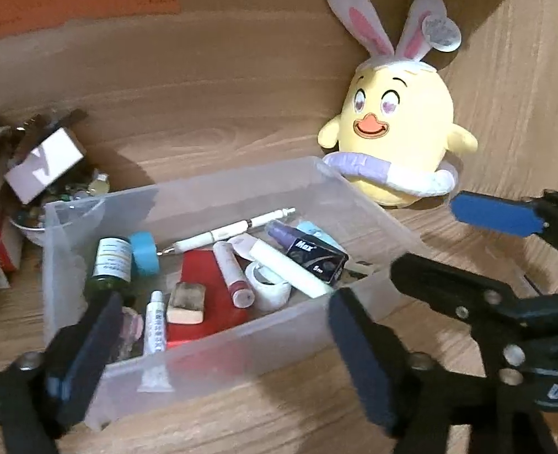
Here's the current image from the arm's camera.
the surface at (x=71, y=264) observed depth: 24.3 centimeters.
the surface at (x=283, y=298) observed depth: 26.3 centimeters.
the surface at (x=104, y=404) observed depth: 15.6 centimeters.
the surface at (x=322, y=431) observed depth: 19.6 centimeters.
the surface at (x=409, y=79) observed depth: 33.3 centimeters.
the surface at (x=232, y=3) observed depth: 30.4 centimeters.
